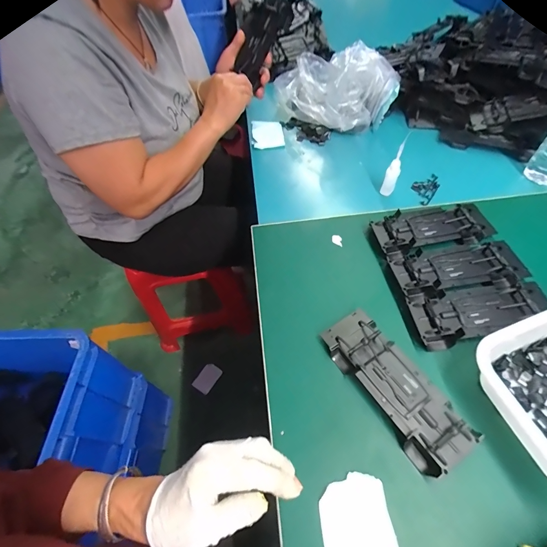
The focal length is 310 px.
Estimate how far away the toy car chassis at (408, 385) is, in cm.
37.7
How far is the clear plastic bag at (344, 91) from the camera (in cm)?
68.5
